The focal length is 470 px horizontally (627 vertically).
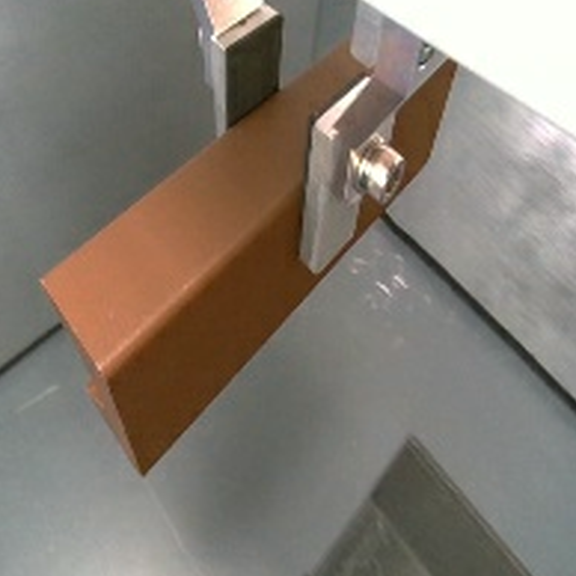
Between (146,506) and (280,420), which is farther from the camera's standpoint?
(280,420)

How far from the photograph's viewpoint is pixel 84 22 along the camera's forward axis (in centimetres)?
31.3

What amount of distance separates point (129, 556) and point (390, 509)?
0.16 meters

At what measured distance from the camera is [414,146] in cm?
20.2

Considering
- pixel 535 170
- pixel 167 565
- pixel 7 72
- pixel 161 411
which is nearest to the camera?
pixel 161 411

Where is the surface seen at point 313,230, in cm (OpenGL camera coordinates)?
(0.7, 1.3, -13.8)

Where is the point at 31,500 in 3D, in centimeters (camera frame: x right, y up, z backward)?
(-15.8, -9.8, -27.2)

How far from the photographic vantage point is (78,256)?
0.387ft

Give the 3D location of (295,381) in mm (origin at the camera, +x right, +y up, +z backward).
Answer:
(5, -50, -329)

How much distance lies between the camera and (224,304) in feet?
0.43

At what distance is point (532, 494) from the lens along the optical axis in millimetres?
313

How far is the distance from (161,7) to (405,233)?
0.24 m

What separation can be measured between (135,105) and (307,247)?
9.66 inches

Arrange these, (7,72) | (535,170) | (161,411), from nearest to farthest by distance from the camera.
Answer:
(161,411), (7,72), (535,170)

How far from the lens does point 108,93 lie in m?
0.33

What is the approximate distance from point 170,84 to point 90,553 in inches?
9.97

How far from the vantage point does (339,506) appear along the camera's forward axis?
29.4cm

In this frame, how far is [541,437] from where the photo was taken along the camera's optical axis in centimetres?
33.2

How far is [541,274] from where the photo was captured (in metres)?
0.35

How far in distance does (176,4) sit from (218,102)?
24.3 centimetres

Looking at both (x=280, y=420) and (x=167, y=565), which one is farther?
(x=280, y=420)

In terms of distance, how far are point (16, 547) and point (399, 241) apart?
321 millimetres

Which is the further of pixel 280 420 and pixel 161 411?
pixel 280 420
